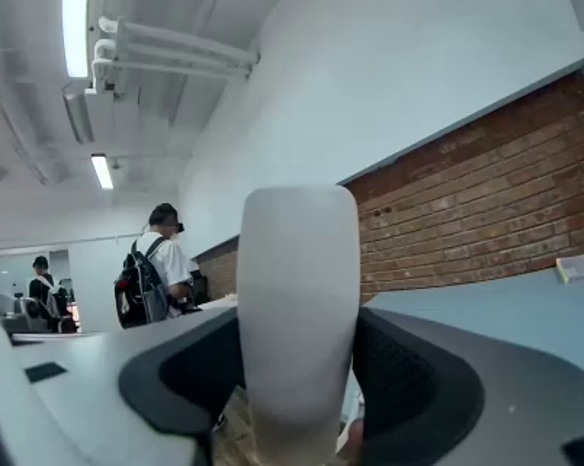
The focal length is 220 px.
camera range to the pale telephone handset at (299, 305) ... 9 cm
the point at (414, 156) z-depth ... 93 cm
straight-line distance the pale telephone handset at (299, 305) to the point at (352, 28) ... 142 cm
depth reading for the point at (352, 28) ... 87 cm
